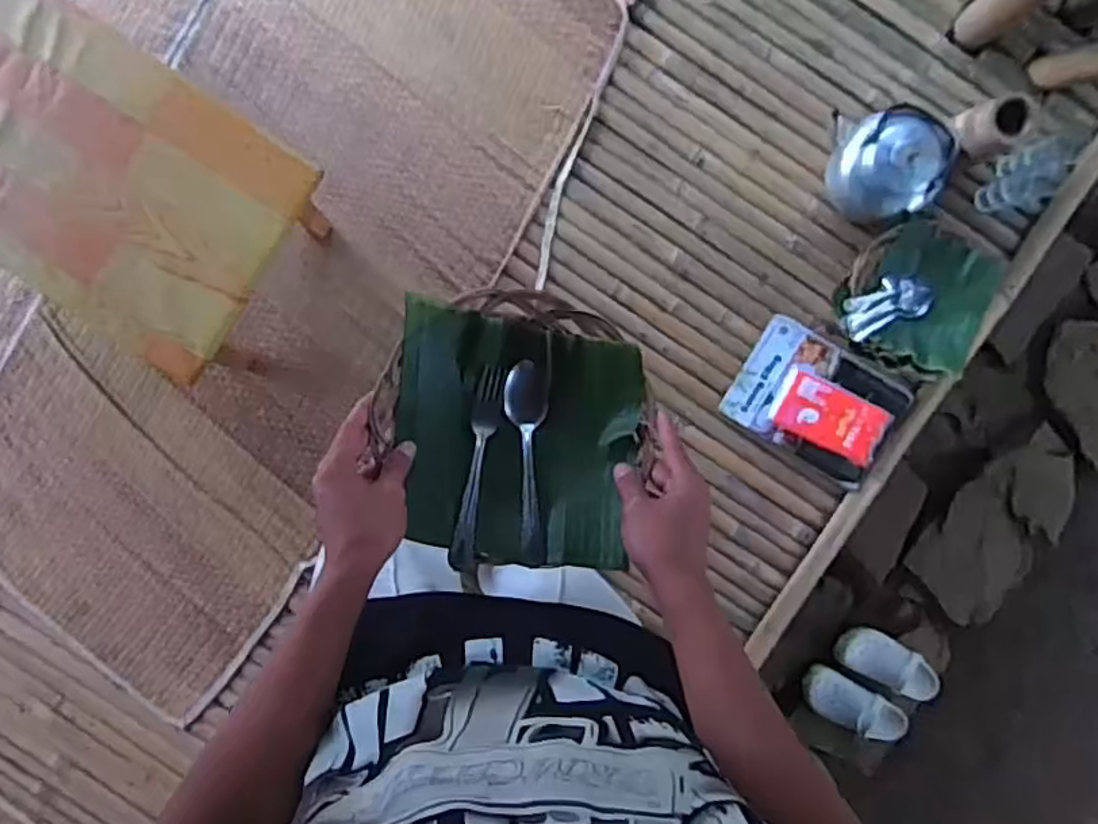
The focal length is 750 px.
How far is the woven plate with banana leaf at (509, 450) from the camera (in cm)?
65.8
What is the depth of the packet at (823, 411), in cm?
142.8
